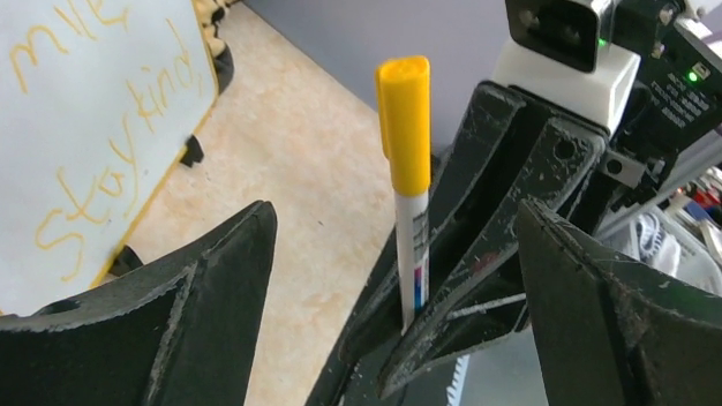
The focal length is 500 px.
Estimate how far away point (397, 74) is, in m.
0.109
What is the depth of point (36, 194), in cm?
32.8
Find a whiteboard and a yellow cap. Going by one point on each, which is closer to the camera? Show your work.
Whiteboard: at (59, 89), depth ≈ 34.6 cm
Yellow cap: at (403, 75), depth ≈ 10.8 cm
Depths: 10.8 < 34.6
Closer to the camera: yellow cap
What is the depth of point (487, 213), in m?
0.203
